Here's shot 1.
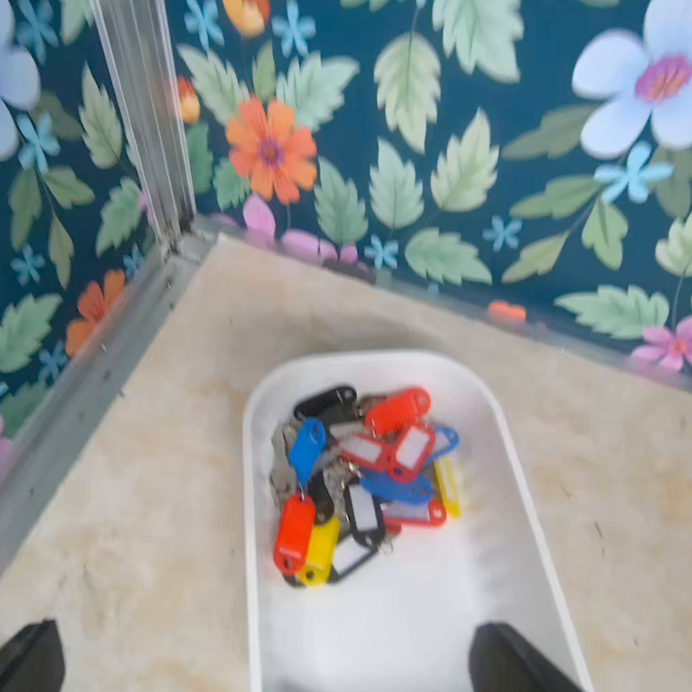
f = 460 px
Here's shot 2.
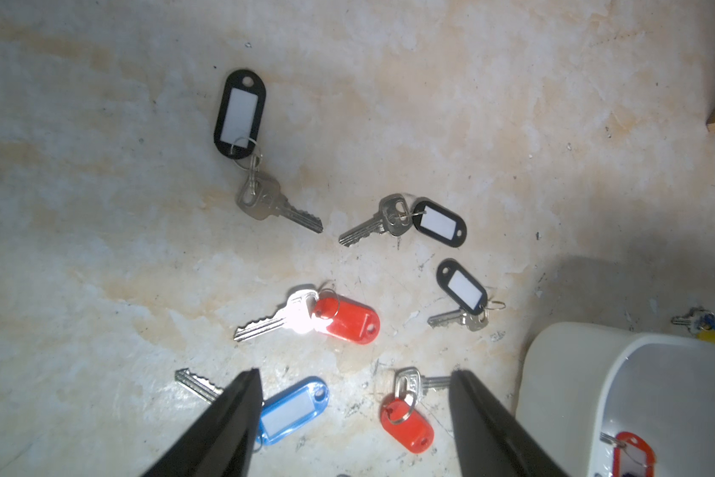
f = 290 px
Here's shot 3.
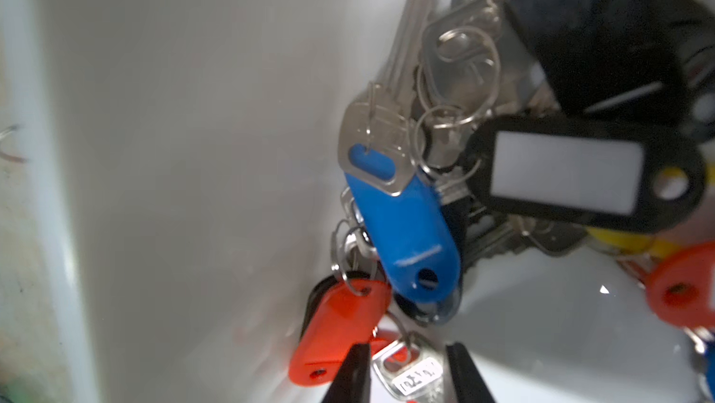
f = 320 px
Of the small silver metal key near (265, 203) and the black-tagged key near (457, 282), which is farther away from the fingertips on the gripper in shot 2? the black-tagged key
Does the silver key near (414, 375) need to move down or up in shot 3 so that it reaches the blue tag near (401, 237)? up
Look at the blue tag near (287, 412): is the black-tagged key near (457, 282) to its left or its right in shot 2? right
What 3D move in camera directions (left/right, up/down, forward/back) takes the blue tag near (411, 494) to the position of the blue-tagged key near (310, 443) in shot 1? left 67 millimetres, then up 32 millimetres, then forward 3 millimetres
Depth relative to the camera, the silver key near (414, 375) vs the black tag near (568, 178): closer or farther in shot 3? farther
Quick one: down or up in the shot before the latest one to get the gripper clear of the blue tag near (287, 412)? up
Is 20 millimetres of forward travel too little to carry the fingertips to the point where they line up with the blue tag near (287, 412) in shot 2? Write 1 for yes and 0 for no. 1
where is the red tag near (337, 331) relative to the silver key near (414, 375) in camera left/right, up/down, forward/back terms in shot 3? left 24 millimetres, then up 19 millimetres, then back 10 millimetres
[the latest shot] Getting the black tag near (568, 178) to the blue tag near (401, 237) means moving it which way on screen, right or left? left
